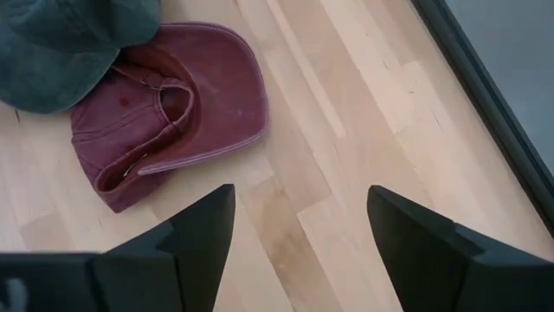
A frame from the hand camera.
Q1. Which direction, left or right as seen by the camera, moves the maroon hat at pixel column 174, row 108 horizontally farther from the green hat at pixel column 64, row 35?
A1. right

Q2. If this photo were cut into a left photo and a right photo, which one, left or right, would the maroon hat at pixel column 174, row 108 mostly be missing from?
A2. right

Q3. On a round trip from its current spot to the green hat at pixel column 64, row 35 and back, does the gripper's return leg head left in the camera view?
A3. no

